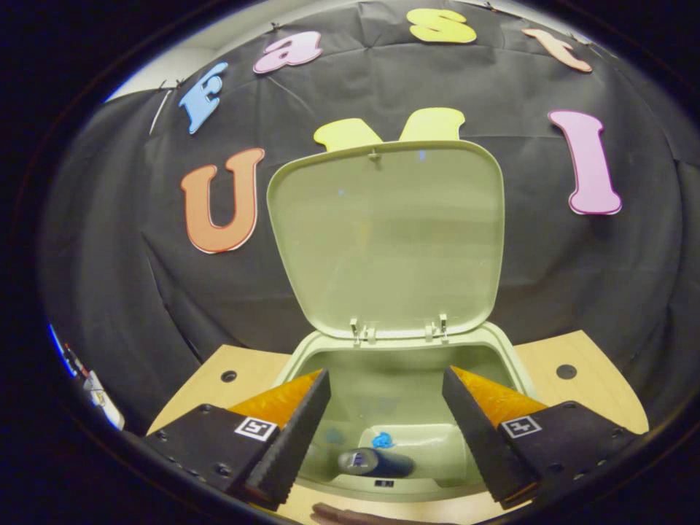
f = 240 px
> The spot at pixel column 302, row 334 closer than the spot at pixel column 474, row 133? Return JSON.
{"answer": false}
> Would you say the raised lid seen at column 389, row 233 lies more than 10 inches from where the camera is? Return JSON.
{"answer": false}
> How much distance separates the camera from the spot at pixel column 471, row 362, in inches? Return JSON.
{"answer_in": 8.0}
